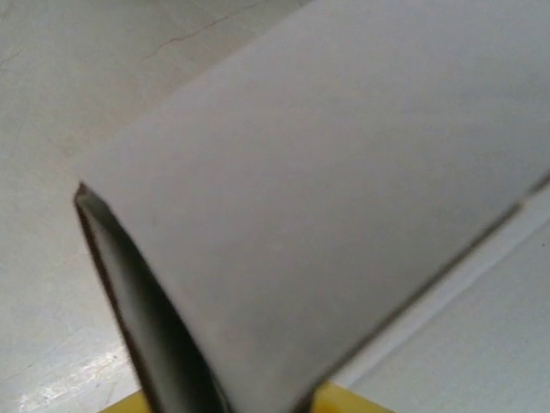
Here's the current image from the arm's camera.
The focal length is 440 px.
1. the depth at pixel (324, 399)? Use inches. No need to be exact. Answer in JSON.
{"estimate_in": 3}
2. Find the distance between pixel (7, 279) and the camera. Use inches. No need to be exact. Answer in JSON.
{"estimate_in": 7}
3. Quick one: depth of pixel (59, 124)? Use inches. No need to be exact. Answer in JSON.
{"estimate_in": 7}
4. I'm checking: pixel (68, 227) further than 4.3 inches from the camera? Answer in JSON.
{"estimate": true}
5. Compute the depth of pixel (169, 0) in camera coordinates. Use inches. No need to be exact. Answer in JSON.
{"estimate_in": 8}
